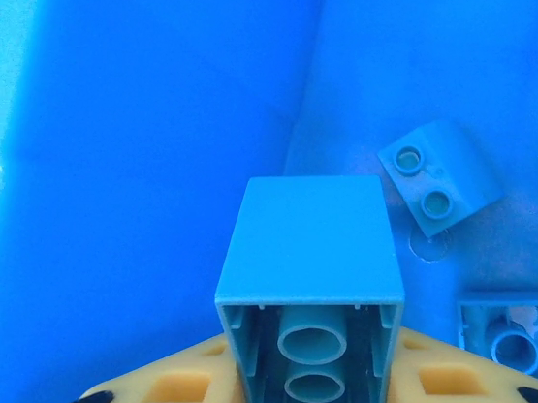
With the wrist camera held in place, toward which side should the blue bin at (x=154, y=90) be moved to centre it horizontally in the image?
right
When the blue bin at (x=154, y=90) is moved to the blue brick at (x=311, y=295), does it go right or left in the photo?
right
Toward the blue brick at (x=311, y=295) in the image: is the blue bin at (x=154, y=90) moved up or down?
down
